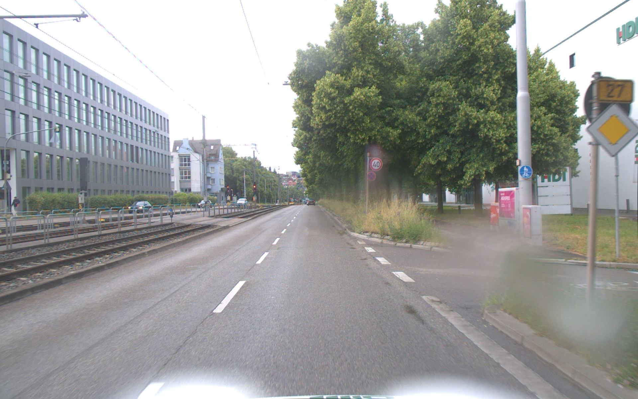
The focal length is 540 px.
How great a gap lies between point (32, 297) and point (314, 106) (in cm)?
2005

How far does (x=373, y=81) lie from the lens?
95.4ft

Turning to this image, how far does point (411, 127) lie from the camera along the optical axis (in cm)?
2970

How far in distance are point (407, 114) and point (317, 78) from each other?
5.36m

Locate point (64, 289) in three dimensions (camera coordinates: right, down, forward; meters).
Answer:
(-4.58, 1.56, 9.45)

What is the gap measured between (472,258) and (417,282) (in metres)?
4.90

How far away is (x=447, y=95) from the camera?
1131 inches

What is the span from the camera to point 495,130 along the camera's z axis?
2751 centimetres

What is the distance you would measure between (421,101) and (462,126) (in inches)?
156

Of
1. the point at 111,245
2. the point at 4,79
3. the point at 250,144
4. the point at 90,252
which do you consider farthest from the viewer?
the point at 250,144

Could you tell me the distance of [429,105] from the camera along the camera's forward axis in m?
30.5

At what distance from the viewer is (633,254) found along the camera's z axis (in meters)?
14.1

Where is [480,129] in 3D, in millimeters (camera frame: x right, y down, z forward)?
(8225, -3350, 28159)

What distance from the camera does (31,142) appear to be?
5530 cm

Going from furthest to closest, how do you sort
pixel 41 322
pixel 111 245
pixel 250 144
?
pixel 250 144
pixel 111 245
pixel 41 322

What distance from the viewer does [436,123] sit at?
29804mm

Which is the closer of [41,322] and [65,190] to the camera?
[41,322]

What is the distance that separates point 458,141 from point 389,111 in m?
4.47

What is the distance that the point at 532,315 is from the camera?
631 cm

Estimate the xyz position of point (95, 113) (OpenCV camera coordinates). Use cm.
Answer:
(-3087, -1071, 7250)

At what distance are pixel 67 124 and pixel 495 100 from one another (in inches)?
2076
